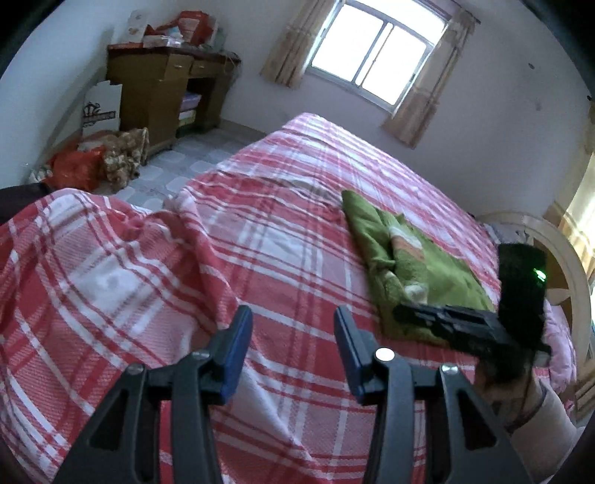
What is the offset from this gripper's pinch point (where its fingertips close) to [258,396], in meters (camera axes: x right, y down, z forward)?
(-0.021, 0.058, -0.004)

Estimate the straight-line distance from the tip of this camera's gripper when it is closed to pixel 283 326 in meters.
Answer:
0.057

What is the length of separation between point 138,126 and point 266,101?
1.289 m

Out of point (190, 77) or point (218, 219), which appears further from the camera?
point (190, 77)

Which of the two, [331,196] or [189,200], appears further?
[331,196]

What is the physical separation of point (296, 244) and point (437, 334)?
0.172 meters

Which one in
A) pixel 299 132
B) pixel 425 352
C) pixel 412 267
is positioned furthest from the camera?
pixel 299 132

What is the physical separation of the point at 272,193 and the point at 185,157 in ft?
4.776

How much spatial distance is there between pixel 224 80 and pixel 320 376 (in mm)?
2271

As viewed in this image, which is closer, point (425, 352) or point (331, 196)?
point (425, 352)

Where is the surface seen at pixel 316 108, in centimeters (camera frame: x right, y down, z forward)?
(24.8, -139.3, 186.2)

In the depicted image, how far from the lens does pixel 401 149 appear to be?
6.365 ft

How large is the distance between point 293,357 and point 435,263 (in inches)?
12.96

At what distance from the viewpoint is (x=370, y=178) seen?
23.98 inches

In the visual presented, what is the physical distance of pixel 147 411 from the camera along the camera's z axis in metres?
0.046

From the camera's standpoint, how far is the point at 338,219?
0.327m

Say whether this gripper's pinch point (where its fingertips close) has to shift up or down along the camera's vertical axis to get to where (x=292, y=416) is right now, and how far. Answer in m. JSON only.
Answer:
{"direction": "down", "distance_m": 0.085}

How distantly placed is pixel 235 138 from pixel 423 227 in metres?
1.996

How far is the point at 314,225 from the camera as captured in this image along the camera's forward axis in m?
0.293

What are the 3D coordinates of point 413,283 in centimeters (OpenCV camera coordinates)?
(15.0, 3.6, 24.8)

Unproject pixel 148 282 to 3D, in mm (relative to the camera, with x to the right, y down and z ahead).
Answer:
(-108, 22, 149)

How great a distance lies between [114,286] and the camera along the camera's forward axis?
0.128 metres

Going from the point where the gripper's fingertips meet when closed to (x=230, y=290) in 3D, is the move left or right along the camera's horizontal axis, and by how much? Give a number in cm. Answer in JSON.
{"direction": "left", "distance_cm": 4.6}

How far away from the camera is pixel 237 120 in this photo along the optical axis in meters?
2.007

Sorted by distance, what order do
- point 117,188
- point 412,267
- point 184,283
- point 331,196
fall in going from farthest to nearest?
point 117,188, point 331,196, point 412,267, point 184,283

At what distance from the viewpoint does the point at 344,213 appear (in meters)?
0.346

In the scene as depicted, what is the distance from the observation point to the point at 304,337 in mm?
182
